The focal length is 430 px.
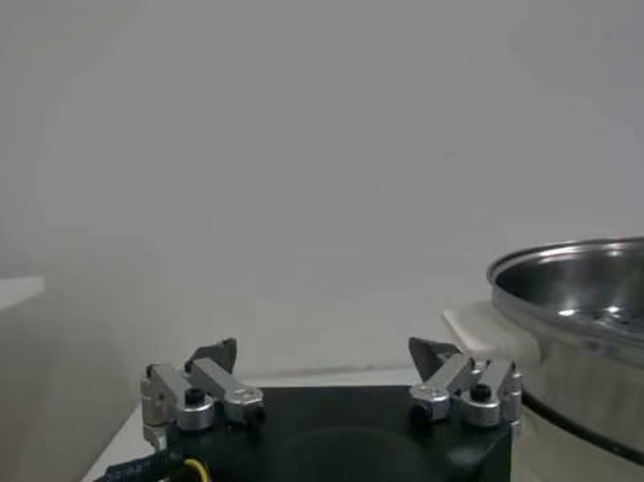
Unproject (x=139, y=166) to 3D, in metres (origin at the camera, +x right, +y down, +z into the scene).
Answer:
(-0.264, -0.107, 0.611)

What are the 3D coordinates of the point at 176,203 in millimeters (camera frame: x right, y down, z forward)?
(-214, -55, 623)

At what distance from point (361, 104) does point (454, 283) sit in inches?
11.81

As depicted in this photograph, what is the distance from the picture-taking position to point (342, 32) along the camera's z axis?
591mm

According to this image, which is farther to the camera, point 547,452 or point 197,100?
point 197,100

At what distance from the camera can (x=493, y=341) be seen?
29.1cm

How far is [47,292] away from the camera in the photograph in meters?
0.640

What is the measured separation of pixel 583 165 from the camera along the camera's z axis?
635 mm

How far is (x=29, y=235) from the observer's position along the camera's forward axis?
24.52 inches

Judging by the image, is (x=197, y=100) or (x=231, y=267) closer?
(x=197, y=100)

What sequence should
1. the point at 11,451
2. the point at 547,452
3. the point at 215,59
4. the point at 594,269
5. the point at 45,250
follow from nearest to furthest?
the point at 547,452, the point at 594,269, the point at 215,59, the point at 45,250, the point at 11,451

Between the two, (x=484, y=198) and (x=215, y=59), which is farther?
(x=484, y=198)

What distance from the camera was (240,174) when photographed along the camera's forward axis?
0.620m

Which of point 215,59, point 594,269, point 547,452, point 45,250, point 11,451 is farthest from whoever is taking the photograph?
point 11,451

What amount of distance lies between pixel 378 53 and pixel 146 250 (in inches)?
17.28

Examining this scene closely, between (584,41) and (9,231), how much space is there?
2.846ft

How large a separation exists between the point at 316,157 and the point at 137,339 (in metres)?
0.396

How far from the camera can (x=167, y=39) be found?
1.907 ft

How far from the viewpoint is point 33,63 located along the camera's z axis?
0.578m

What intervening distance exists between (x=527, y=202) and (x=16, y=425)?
88.4 cm

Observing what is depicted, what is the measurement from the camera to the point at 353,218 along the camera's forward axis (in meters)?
0.638

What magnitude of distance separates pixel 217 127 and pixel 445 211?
351mm

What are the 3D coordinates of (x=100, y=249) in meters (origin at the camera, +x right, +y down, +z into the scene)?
(-0.334, 0.013, 0.631)
